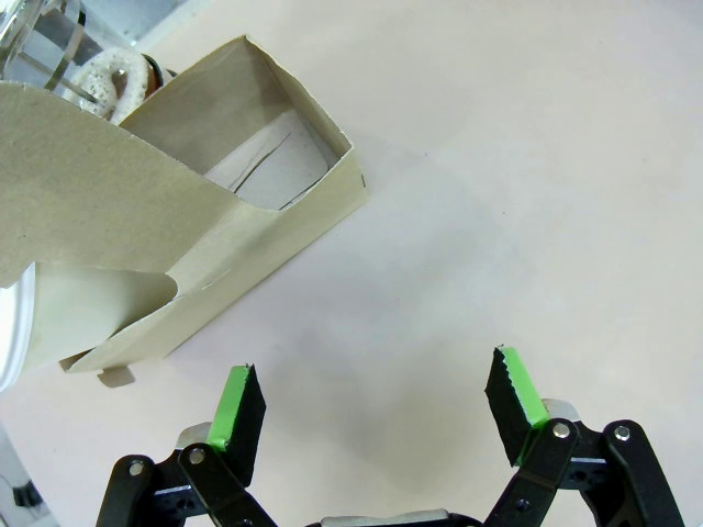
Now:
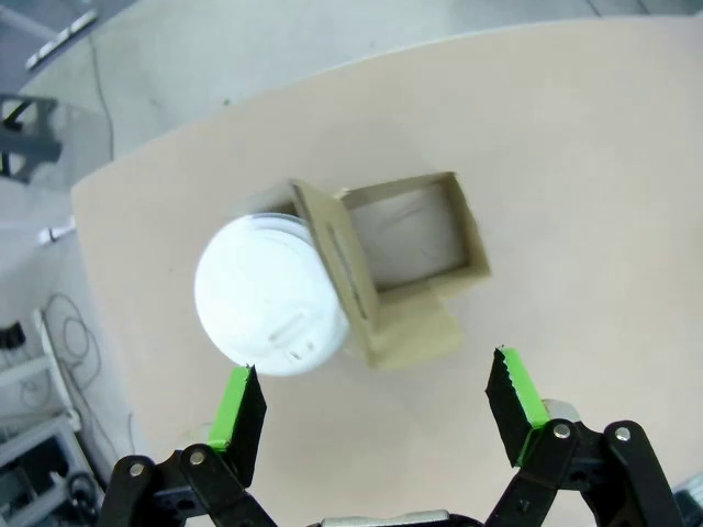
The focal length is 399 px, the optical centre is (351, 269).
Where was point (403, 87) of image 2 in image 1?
[220, 31]
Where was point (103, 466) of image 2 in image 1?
out of view
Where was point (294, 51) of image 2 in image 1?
hidden
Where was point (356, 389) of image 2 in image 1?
[276, 436]
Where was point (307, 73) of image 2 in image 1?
hidden
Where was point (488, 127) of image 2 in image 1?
[331, 24]
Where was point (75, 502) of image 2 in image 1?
out of view
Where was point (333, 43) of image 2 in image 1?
hidden
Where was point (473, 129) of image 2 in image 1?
[313, 33]
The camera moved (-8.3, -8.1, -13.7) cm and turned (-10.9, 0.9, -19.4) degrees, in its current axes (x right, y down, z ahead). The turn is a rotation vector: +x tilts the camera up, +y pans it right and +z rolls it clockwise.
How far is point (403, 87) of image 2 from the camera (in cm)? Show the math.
Match in image 1: (220, 31)
Lens distortion: too large to triangulate
Depth ~ 35.9 cm
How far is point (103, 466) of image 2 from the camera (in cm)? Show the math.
Match in image 1: out of view, so can't triangulate
Depth ~ 150.8 cm
